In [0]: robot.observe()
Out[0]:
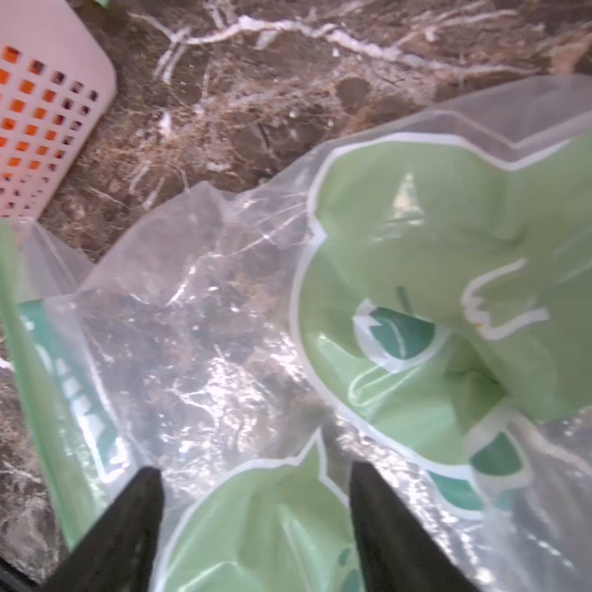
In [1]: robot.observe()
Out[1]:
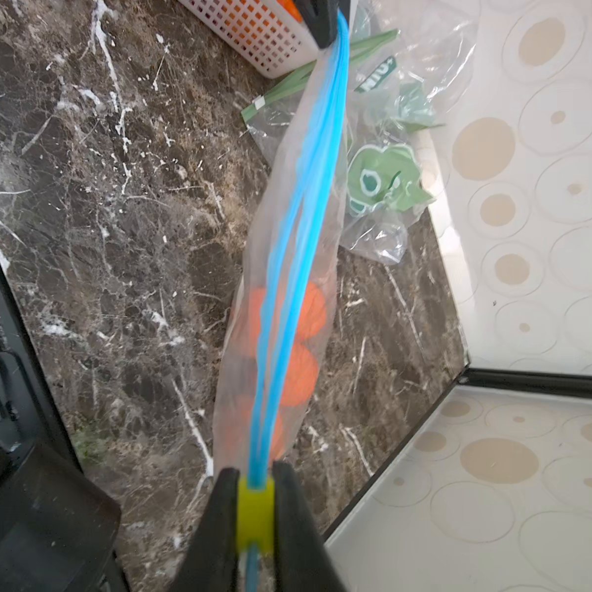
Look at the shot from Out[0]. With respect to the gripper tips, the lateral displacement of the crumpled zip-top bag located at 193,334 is 0.040 m left.
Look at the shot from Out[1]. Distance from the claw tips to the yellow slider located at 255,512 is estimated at 0.015 m.
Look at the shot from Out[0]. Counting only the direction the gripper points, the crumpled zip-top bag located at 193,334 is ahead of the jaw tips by 0.111 m.
